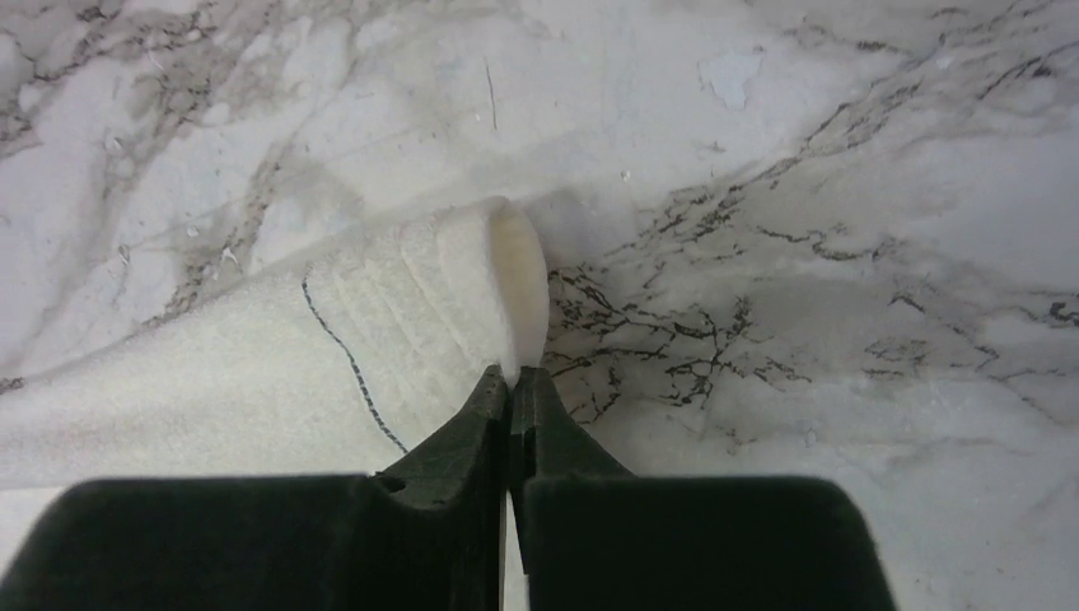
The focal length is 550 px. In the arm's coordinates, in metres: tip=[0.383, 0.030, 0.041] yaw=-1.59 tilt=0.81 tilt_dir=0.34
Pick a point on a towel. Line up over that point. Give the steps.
Towel: at (316, 369)
Where the gripper would land: (550, 356)
Offset right in the picture: about -0.084 m
Offset up in the picture: about -0.009 m
Picture right, in the arm's axes = (cos(yaw), sin(yaw)) = (cos(-1.59), sin(-1.59)) = (-0.019, -1.000)
Picture up, in the arm's axes = (-sin(yaw), cos(yaw)) = (1.000, -0.019)
Move = offset right * picture right + offset up * picture up = -0.084 * (-0.019, -1.000) + (-0.009) * (1.000, -0.019) = (-0.007, 0.084) m
Goal = tip + move = (0.383, 0.030) + (-0.007, 0.084) = (0.376, 0.114) m
Distance to move = sqrt((-0.007)^2 + 0.084^2) = 0.084 m
Lined up before moving (within 0.02 m)? 0.084 >= 0.02, so no
